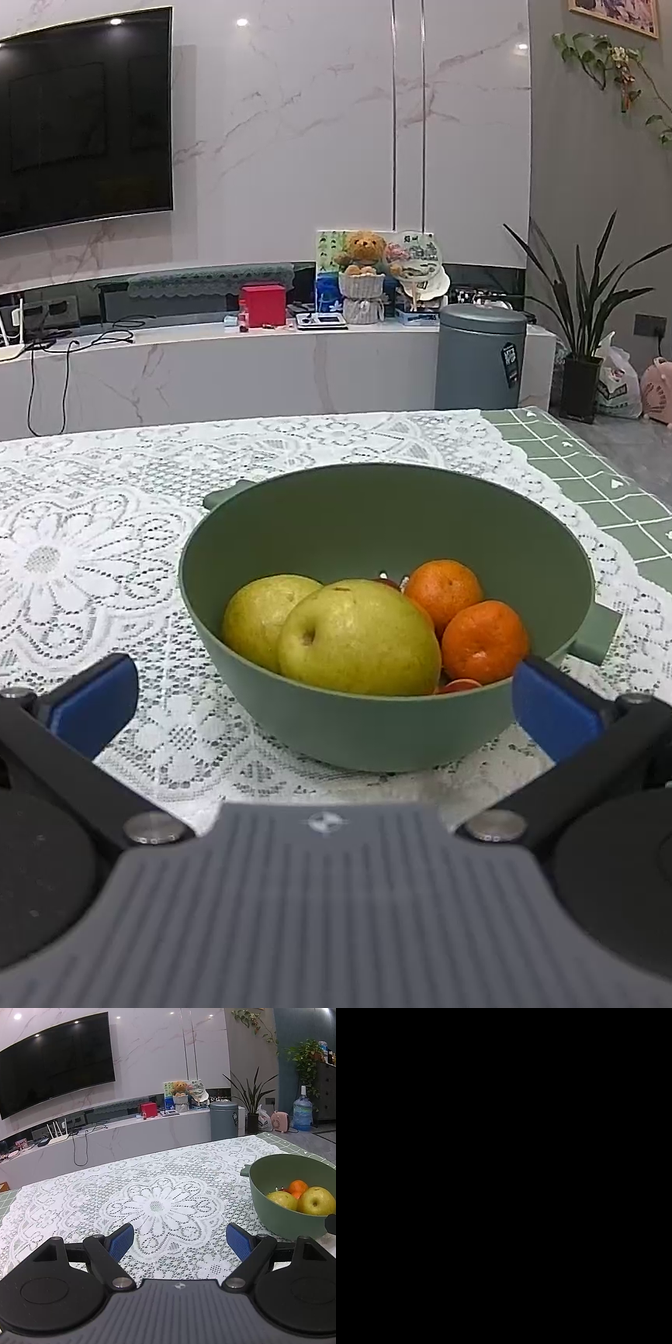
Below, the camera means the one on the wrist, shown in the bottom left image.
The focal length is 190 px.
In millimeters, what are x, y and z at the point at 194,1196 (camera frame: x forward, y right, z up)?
(396, 54, -43)

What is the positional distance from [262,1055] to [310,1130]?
111.8 centimetres

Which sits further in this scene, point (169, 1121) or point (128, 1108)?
point (128, 1108)

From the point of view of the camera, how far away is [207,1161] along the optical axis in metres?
0.53

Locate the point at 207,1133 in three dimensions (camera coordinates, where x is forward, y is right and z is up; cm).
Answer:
(173.2, 35.8, 39.1)

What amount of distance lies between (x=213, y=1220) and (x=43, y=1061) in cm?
183.4

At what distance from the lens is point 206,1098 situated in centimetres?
175.6

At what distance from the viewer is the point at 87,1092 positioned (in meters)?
1.54

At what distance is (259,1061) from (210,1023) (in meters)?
0.72

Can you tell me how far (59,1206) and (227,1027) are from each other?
2.20m

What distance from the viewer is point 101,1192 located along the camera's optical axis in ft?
1.50

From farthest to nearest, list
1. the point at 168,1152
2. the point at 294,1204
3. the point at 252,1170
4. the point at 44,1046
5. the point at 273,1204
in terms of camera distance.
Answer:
the point at 44,1046 > the point at 168,1152 > the point at 252,1170 > the point at 294,1204 > the point at 273,1204

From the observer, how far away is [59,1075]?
4.339 feet

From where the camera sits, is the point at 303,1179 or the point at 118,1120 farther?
the point at 118,1120

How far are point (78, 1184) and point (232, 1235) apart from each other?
0.49 m

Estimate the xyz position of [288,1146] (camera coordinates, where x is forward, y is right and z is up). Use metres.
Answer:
(0.572, 0.418, 0.105)

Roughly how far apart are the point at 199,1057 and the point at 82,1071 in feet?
3.68

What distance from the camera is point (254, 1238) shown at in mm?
99

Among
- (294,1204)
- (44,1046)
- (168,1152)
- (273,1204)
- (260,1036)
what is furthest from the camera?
(260,1036)

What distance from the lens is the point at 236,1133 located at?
1.56 meters

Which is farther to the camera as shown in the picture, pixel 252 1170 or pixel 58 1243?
pixel 252 1170

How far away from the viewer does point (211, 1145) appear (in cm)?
64.0

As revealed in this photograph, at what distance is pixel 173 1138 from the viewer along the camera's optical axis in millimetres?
1681
